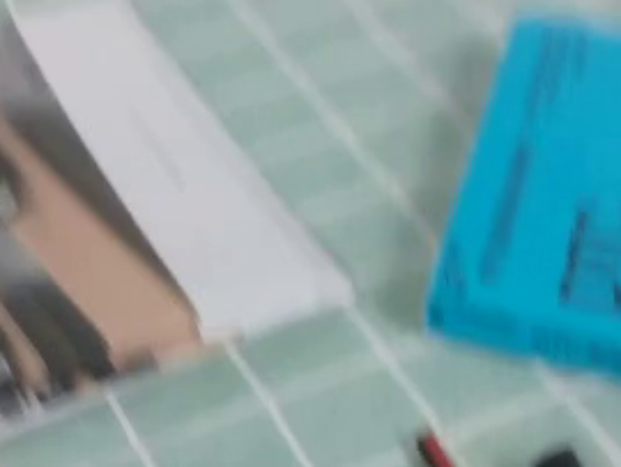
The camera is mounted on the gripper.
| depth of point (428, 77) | 641 mm |
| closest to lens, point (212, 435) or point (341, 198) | point (212, 435) |
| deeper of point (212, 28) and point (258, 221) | point (212, 28) |
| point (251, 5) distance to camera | 677 mm |
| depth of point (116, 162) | 568 mm |
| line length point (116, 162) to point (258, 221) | 68 mm |
